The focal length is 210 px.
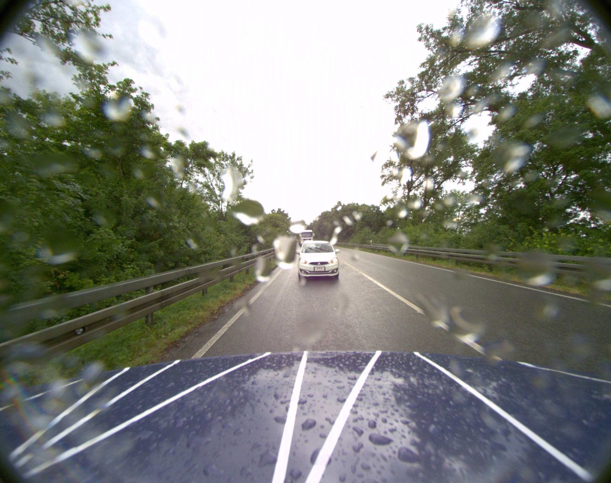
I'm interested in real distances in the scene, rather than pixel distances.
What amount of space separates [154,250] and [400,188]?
4237cm

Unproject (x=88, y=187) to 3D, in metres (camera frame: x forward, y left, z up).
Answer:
(6.03, 6.15, 1.59)

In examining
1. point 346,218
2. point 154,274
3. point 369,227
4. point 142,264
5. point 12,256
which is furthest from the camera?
point 346,218

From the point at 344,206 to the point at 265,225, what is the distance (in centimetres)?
2291

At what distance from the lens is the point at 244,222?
22.2 meters

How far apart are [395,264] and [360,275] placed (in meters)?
4.78

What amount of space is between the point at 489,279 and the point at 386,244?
1474cm

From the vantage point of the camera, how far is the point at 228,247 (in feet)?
37.3

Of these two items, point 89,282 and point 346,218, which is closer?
point 89,282

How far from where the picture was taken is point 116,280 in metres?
5.50

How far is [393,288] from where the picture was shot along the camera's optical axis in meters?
6.94

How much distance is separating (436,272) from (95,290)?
11.9m

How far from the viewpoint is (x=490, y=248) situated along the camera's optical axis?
10.8 metres

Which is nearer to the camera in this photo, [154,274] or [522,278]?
[154,274]

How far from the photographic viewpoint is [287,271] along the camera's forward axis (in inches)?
460

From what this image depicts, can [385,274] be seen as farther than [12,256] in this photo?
Yes

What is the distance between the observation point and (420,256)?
1364cm

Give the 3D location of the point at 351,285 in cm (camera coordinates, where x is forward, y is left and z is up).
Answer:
(759, -159, -148)

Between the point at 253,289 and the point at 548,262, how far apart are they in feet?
30.6

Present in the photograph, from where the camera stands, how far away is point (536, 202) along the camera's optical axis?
9487mm

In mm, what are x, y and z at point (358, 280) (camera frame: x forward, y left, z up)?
(8524, -2056, -1441)

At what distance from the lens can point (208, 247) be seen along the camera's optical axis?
9.96m

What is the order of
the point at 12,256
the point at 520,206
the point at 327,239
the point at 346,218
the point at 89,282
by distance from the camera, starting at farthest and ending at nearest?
the point at 327,239
the point at 346,218
the point at 520,206
the point at 89,282
the point at 12,256
